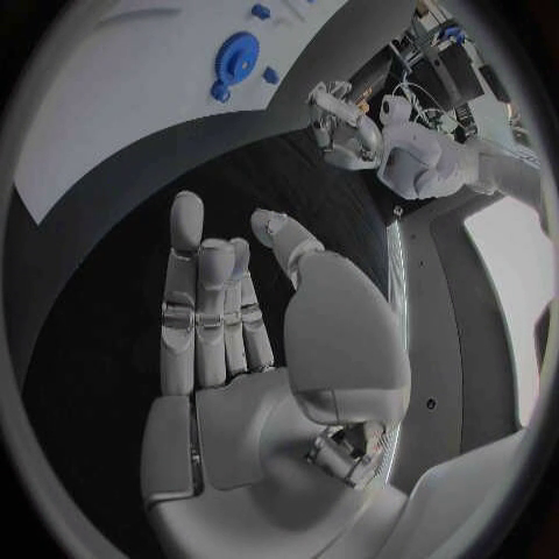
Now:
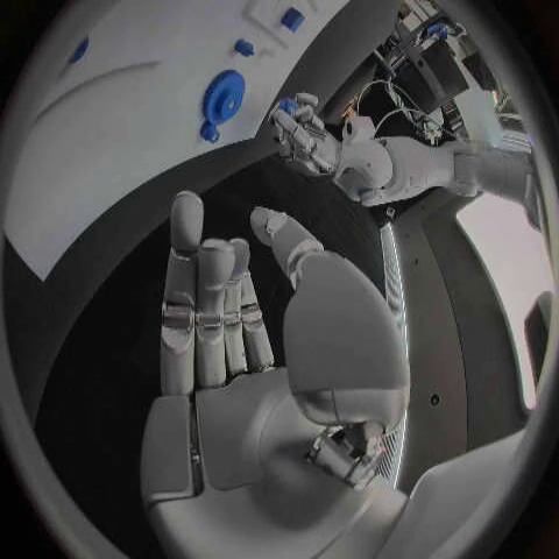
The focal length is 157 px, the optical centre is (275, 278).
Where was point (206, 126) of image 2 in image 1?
[218, 85]
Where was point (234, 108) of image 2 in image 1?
[247, 71]
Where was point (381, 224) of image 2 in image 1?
[388, 222]
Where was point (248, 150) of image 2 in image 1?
[258, 123]
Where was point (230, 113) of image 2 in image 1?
[242, 75]
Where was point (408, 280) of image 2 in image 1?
[411, 280]
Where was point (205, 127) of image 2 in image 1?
[216, 86]
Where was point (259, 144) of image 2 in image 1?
[270, 119]
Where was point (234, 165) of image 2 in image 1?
[243, 137]
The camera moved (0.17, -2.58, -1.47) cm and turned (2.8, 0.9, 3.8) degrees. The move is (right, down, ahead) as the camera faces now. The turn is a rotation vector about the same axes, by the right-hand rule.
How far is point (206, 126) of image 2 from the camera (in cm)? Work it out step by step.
Match in image 1: (218, 85)
Lens distortion: too large to triangulate
Depth by eye ≈ 15.0 cm
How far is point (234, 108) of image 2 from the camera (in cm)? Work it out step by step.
Match in image 1: (247, 71)
Lens distortion: too large to triangulate
Depth by eye ≈ 14.6 cm
